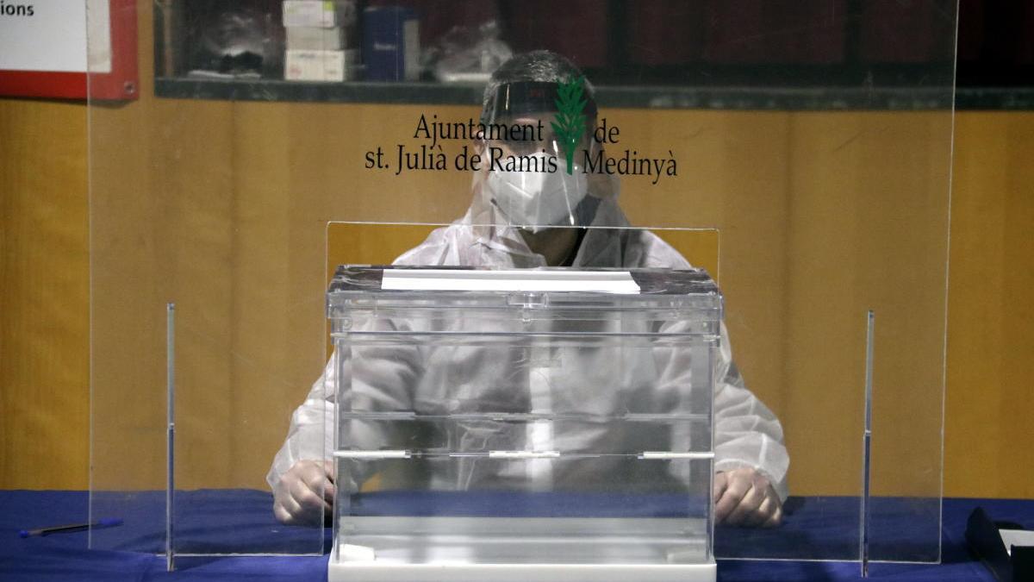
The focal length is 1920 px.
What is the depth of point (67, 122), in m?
3.407
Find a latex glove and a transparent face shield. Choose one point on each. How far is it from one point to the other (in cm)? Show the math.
Latex glove: pixel (305, 493), depth ≈ 256.4 cm
Transparent face shield: pixel (538, 156), depth ≈ 251.7 cm
Difference in the image plane ≈ 54.2 cm
Depth difference = 256.4 - 251.7 = 4.7 cm
Straight-line distance = √(difference in the image plane² + depth difference²) = √(54.2² + 4.7²) = 54.4 cm
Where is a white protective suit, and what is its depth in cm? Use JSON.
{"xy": [502, 252], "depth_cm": 255.8}
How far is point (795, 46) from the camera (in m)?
2.498
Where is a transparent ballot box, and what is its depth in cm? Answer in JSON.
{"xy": [523, 422], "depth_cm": 240.9}
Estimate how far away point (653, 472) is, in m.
2.404
